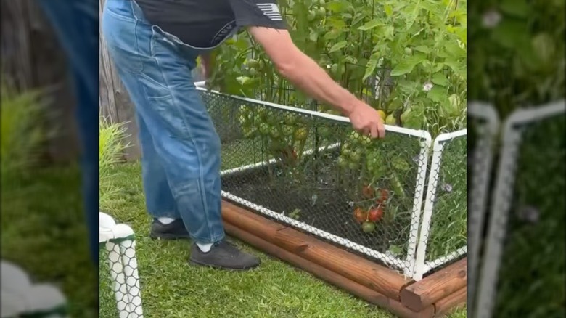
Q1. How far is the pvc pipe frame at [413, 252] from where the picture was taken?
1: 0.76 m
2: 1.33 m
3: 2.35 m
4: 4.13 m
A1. 4

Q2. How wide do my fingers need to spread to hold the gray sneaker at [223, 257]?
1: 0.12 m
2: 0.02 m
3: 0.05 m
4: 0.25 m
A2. 1

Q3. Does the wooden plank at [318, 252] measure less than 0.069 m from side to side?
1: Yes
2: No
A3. 2

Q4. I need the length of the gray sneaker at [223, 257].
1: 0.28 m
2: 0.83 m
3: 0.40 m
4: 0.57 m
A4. 1

